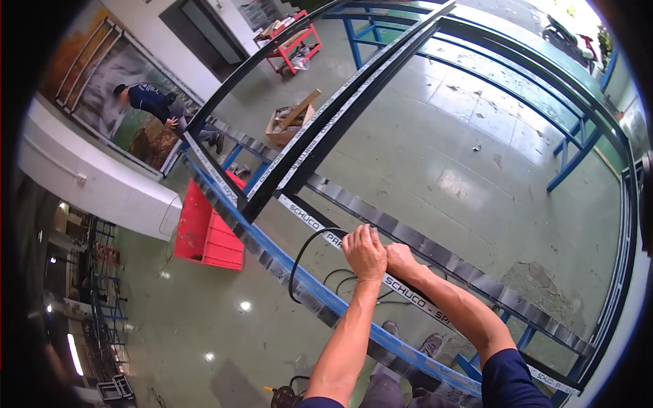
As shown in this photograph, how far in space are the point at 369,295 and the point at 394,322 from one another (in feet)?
3.050

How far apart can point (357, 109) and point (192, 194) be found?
172.6 cm

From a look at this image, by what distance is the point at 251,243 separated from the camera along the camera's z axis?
66.0 centimetres

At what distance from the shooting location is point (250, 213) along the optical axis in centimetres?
67.1

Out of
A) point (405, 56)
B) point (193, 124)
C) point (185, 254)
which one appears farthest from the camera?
point (185, 254)

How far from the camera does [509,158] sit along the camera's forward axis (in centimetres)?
117.7

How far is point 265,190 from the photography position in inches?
25.78

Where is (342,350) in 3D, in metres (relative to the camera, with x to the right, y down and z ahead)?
(0.010, 0.256, 0.300)

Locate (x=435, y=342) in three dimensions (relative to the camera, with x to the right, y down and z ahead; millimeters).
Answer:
(590, 831, 953)

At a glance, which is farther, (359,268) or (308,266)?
(308,266)

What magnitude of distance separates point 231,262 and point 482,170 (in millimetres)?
2059

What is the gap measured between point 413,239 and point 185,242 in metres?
1.836

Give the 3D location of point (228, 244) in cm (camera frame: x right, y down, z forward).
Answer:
(-85.8, 31.7, 147.5)

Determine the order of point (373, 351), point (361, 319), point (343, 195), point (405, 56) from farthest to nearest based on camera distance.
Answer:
point (405, 56) > point (343, 195) > point (373, 351) > point (361, 319)

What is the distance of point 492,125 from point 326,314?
1.814 metres

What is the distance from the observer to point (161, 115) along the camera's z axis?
142.6 cm

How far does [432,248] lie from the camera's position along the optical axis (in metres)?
0.491

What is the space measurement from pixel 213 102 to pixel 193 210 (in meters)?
1.027

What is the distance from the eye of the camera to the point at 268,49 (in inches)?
45.69

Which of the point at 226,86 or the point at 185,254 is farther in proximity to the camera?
the point at 185,254

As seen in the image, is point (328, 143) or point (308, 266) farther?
point (308, 266)

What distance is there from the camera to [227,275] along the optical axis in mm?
1529

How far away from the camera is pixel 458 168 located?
1324mm
